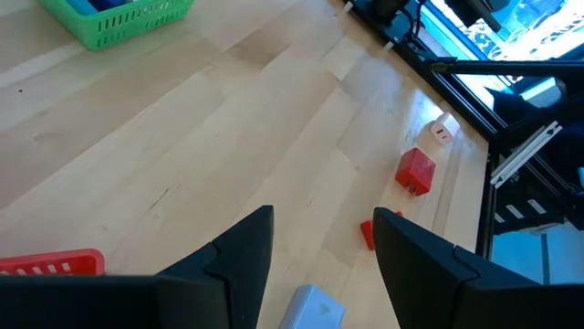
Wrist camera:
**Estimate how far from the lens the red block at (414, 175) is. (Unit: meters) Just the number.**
0.412

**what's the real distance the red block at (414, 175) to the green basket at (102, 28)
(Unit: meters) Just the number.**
0.399

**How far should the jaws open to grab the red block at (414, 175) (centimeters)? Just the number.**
5.7

